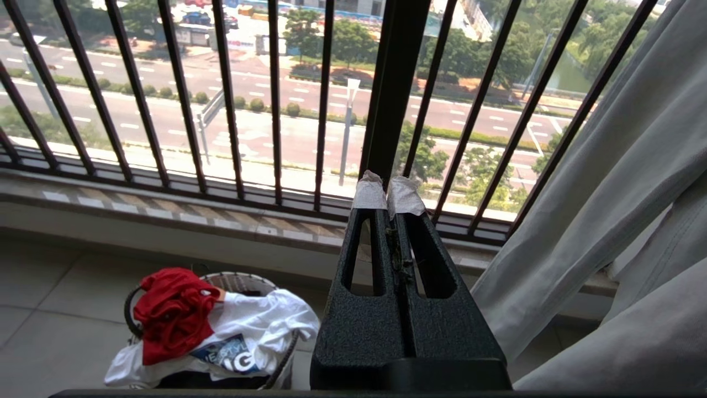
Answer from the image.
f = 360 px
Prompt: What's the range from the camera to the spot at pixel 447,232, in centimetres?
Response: Around 125 cm

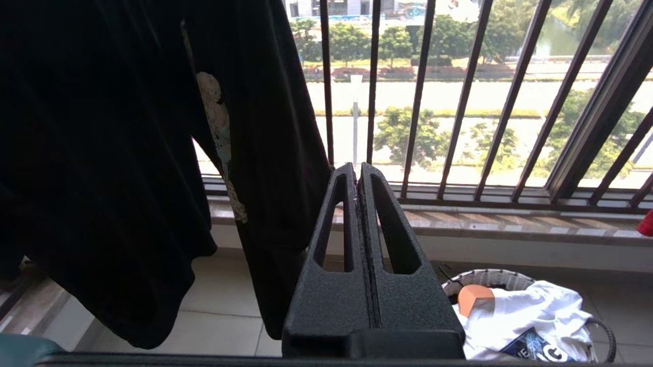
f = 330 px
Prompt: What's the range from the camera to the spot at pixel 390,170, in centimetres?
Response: Around 126 cm

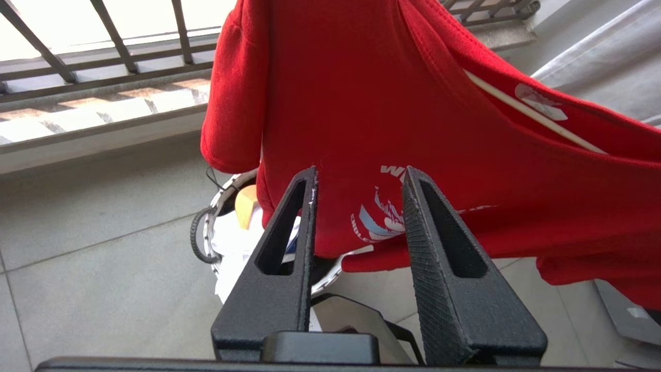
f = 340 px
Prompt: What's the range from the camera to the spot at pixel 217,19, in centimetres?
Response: Around 89 cm

